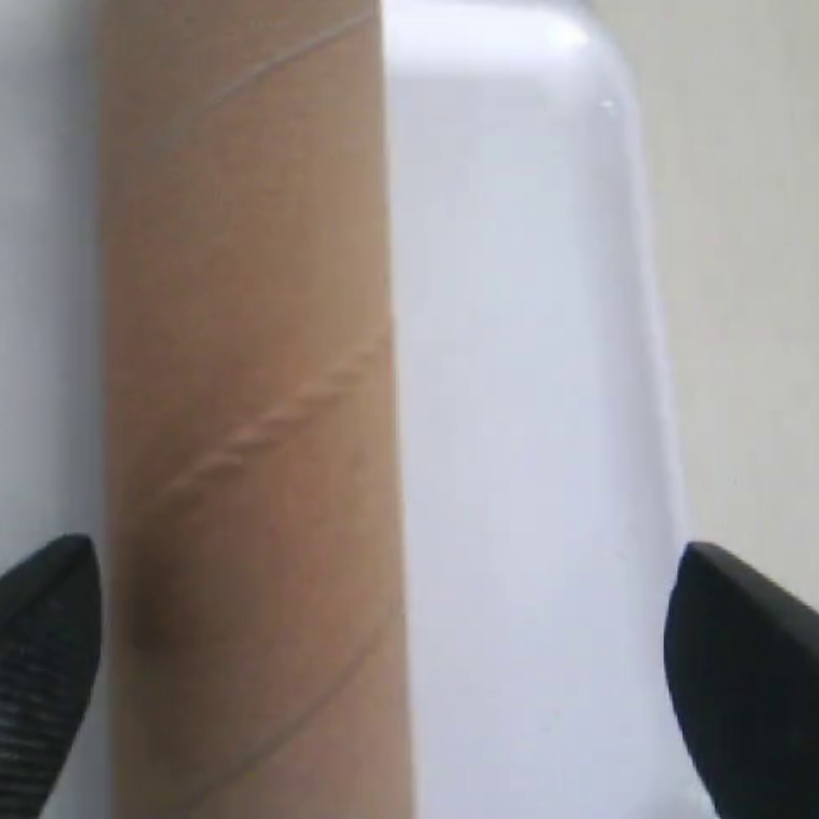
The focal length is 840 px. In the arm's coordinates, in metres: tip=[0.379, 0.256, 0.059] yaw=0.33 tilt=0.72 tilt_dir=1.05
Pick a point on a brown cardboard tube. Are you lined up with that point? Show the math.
Brown cardboard tube: at (261, 703)
Where the gripper would land, going straight down: (339, 582)
Error right in the image: about -0.011 m
Error up in the image: about -0.019 m
Image right, in the arm's axes = (cos(yaw), sin(yaw)) = (cos(0.33), sin(0.33)) = (0.946, 0.324)
Image up, in the arm's axes = (-sin(yaw), cos(yaw)) = (-0.324, 0.946)
Move = error right * image right + error up * image up = -0.011 * (0.946, 0.324) + (-0.019) * (-0.324, 0.946) = (-0.004, -0.022) m
New position = tip + move = (0.379, 0.256) + (-0.004, -0.022) = (0.375, 0.234) m
Length of the move = sqrt((-0.004)^2 + (-0.022)^2) = 0.022 m
Lined up (within 0.02 m)? 0.022 >= 0.02, so no
